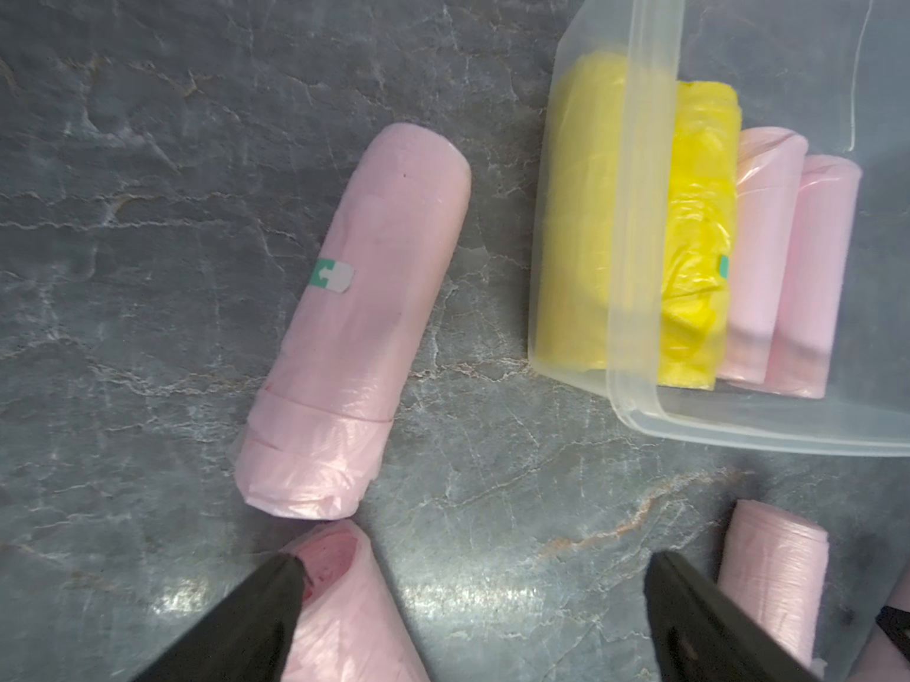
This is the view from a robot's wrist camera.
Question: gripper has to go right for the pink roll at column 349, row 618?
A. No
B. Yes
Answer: A

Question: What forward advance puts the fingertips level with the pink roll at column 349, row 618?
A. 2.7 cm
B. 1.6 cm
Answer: A

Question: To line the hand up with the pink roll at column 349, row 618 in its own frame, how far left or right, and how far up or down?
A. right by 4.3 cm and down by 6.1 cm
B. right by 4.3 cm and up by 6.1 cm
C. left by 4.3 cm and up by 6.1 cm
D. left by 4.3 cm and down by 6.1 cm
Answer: D

